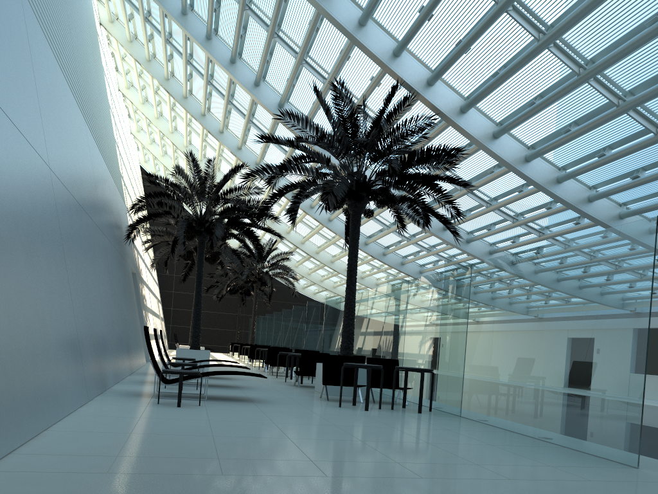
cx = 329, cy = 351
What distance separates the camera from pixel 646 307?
5.89 meters

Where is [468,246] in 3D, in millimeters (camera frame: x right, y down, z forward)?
(4833, -3639, 19374)

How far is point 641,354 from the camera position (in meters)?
5.91

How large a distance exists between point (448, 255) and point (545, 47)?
42.7 feet

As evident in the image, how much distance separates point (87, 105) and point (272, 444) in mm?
11447

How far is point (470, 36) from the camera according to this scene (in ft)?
34.5

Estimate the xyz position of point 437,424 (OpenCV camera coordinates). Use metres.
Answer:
(1.60, 1.09, 8.29)

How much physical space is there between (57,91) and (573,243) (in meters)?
8.51

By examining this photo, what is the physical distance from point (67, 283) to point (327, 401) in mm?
4936

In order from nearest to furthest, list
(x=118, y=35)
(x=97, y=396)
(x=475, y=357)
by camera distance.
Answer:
(x=97, y=396) → (x=475, y=357) → (x=118, y=35)

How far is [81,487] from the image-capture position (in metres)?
3.62

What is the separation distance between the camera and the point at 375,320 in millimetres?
14429

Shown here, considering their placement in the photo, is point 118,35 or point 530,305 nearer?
point 530,305

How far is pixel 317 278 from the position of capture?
3674 centimetres

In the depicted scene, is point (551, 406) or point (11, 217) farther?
point (551, 406)

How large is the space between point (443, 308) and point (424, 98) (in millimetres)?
5657

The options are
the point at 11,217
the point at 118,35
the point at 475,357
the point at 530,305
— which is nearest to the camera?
the point at 11,217

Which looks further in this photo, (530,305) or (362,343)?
(362,343)

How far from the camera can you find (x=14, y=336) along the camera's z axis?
500 cm

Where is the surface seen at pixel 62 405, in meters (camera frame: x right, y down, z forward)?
(-3.03, 0.61, 6.35)

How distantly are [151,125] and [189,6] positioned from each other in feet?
53.2

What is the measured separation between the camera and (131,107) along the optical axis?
3018cm

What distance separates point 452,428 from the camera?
805 centimetres
